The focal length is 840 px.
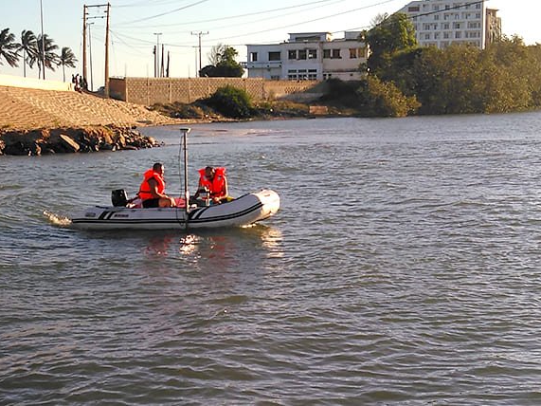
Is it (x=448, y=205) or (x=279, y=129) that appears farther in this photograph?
(x=279, y=129)

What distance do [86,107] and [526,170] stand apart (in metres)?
43.1

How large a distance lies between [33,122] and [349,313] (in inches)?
1715

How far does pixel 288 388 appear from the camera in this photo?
8305 mm

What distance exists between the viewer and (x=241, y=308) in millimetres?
11265

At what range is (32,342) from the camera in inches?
386

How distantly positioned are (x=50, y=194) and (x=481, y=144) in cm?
2640

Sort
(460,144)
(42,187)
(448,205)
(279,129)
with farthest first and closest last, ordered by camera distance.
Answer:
(279,129) → (460,144) → (42,187) → (448,205)

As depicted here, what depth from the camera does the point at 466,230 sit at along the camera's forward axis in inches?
680

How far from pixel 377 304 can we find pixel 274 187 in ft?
48.9

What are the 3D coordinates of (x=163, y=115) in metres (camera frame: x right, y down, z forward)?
(-10.05, -8.23, 78.93)

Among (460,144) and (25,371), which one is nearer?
(25,371)

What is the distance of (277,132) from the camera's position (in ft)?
199

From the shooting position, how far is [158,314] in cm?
1101

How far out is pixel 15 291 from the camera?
12.4 m

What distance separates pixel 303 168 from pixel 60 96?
128ft

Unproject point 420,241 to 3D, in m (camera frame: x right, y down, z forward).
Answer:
(2.88, 0.74, 16.19)

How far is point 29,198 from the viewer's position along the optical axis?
75.9 ft

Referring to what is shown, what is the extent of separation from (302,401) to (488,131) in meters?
51.1

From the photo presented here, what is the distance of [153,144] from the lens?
4537cm

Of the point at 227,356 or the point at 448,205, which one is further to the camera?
the point at 448,205

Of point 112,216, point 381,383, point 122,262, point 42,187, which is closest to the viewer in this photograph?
point 381,383

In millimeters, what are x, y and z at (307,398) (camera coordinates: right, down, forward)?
(353, 1869, 8031)
